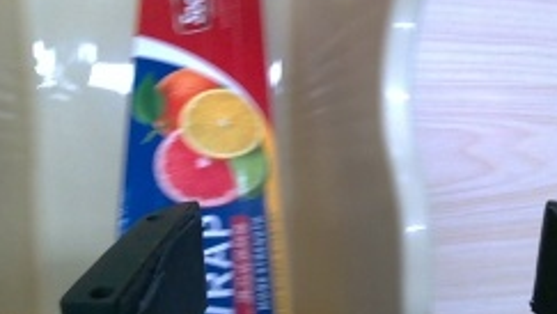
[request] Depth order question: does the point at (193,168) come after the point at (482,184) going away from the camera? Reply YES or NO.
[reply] NO.
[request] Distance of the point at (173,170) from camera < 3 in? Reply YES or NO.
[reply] NO.
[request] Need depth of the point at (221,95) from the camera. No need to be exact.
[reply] About 7 in.
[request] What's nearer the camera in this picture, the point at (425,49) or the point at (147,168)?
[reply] The point at (147,168).
